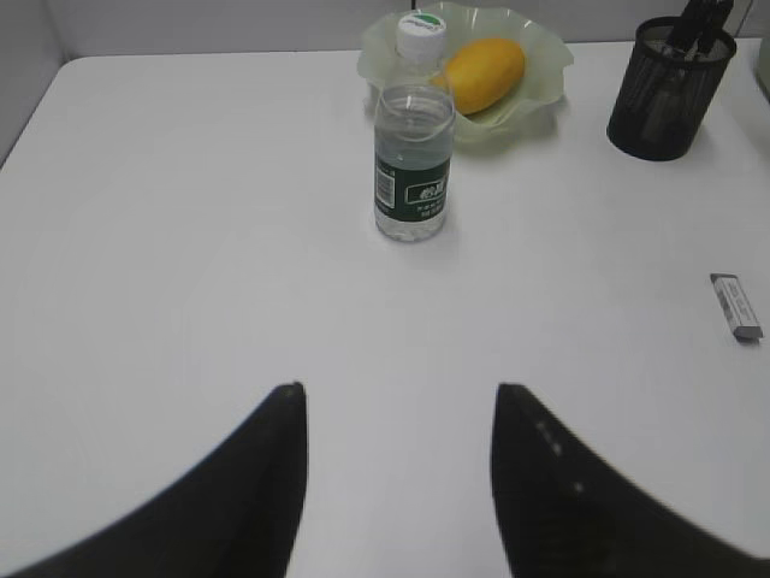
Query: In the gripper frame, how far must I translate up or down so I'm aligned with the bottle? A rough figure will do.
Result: In the end effector frame, the vertical misalignment between the approach axis and the bottle is 3 centimetres up.
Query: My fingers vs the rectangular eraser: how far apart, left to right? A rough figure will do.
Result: In the left-right direction, the rectangular eraser is displaced from the claw by 25 centimetres to the right.
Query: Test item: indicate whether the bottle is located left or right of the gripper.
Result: In this image, the bottle sits on the gripper's right.
